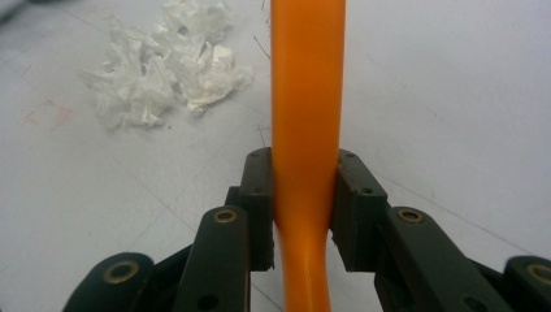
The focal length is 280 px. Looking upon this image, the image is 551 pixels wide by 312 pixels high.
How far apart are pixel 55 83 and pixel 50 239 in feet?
0.567

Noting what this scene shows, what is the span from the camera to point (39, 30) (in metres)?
0.346

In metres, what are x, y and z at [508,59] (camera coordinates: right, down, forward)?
(0.161, -0.067, 0.192)

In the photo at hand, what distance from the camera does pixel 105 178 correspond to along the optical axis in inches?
8.09

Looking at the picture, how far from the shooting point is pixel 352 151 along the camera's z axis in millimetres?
179

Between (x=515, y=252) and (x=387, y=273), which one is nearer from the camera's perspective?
(x=387, y=273)

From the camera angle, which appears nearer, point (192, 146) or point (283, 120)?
point (283, 120)

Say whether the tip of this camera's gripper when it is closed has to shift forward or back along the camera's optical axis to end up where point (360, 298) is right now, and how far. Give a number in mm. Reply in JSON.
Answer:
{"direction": "forward", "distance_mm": 26}

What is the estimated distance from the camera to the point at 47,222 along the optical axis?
0.646 ft

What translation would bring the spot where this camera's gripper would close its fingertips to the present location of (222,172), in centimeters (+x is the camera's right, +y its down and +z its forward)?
(-4.3, 0.2, 7.7)

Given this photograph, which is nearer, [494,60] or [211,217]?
[211,217]

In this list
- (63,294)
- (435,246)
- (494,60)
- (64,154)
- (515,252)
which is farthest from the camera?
(64,154)

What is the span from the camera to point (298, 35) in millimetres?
80

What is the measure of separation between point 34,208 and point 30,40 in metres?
0.249

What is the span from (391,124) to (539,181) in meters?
0.081

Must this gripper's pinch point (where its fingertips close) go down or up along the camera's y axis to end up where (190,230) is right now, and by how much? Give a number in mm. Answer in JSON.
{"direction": "down", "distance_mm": 37}

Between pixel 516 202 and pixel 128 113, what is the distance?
0.892 ft

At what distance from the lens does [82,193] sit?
204mm

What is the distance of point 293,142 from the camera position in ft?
0.284

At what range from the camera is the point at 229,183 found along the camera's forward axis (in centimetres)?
18.4

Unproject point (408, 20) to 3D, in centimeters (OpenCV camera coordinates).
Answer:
(10.9, -11.1, 22.7)

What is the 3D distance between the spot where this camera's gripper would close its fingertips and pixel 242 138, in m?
0.095

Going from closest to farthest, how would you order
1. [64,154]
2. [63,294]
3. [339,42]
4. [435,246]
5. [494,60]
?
[435,246] < [339,42] < [63,294] < [494,60] < [64,154]

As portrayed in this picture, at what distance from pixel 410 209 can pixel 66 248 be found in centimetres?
20.9

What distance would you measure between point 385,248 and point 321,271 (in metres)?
0.028

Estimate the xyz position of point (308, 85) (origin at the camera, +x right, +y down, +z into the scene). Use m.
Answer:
(0.010, -0.021, 0.083)

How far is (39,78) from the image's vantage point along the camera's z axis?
29.2 cm
